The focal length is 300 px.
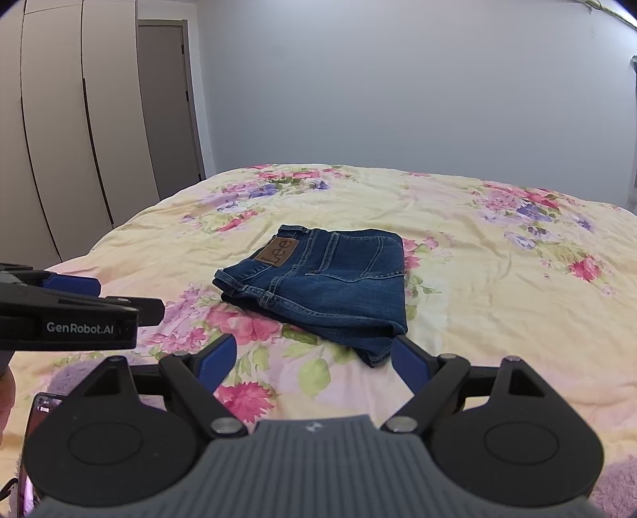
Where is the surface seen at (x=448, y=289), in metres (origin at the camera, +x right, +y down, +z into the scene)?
(0.208, 0.032, 0.434)

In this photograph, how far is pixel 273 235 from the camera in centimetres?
61.8

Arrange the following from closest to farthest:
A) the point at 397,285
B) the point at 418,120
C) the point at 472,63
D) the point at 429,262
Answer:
the point at 397,285 → the point at 429,262 → the point at 472,63 → the point at 418,120

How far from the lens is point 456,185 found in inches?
33.33

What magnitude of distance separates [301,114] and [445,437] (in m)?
2.54

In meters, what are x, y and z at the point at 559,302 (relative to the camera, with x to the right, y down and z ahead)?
(0.394, 0.055, 0.360)

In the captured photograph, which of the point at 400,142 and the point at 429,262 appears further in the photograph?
the point at 400,142

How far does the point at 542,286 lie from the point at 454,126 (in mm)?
1727

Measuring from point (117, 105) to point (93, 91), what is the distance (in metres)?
0.22

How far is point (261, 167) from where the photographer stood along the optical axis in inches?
49.49

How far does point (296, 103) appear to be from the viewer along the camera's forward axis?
219.2 centimetres

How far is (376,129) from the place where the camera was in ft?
6.54

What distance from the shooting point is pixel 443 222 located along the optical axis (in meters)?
0.63

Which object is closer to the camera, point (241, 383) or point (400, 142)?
point (241, 383)

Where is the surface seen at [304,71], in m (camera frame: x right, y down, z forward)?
(-0.087, -1.568, 2.009)

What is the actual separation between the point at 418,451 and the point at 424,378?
0.05m

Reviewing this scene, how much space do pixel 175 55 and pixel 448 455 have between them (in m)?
3.22

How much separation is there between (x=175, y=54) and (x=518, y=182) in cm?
313.9

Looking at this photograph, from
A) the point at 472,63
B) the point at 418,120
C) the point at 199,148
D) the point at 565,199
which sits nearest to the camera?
the point at 565,199

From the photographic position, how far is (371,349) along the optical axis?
326 mm

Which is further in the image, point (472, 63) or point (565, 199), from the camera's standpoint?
point (472, 63)

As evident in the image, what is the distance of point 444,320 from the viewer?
375mm

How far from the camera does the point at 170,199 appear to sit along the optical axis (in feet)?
2.73
